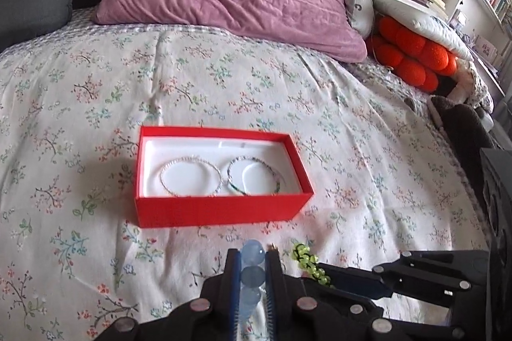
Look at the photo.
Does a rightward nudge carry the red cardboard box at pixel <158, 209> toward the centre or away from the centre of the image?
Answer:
Toward the centre.
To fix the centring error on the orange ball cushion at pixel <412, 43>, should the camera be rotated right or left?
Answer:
Right.
